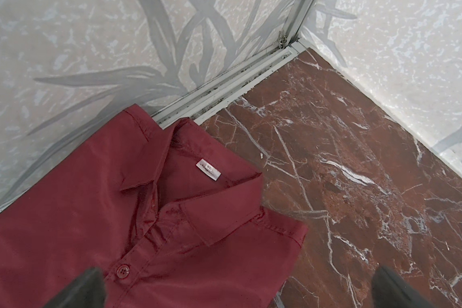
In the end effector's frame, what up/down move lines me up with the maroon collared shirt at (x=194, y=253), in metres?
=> 0.161 metres down
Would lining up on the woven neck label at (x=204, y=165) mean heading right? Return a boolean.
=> false
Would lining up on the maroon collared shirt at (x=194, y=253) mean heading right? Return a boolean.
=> false
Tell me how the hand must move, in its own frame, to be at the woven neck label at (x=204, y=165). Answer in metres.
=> 0.039 metres left / 0.114 metres down / 0.239 metres forward
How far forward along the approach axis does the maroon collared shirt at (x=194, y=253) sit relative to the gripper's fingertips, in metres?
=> 0.149 metres
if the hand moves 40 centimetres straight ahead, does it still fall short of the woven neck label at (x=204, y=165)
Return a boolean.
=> false
